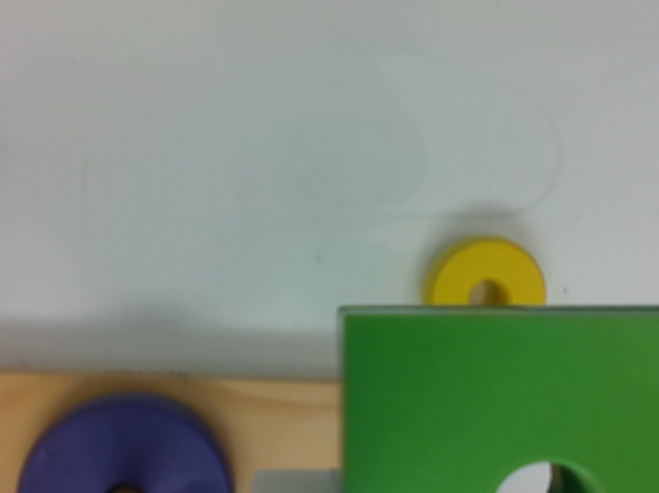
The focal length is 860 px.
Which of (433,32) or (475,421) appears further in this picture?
(433,32)

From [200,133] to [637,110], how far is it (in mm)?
173

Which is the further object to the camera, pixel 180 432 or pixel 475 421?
pixel 180 432

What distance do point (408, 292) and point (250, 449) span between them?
0.087 meters

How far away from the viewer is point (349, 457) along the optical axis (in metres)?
0.107

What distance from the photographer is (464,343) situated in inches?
4.23

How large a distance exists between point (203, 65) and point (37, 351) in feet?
0.423

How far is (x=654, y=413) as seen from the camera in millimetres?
108

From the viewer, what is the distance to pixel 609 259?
1.143 feet

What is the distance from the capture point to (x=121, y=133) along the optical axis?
335mm

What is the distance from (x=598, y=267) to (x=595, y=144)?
4.9 cm

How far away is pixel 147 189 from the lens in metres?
0.336

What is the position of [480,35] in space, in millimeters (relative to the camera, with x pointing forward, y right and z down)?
(342, 59, -83)

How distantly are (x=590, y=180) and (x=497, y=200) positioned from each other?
3.8 centimetres

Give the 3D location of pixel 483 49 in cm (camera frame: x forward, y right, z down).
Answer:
(34.2, 6.1, -7.8)

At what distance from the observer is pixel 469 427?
10.7cm

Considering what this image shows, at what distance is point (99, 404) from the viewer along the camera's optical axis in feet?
0.984

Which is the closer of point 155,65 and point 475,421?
point 475,421

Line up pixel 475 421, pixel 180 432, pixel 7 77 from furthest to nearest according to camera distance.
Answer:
1. pixel 7 77
2. pixel 180 432
3. pixel 475 421

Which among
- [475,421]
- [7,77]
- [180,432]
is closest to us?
[475,421]

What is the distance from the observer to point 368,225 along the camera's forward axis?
1.121 feet

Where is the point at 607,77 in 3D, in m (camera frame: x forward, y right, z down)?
(0.345, 0.110, -0.067)

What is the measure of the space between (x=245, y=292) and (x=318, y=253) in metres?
0.033
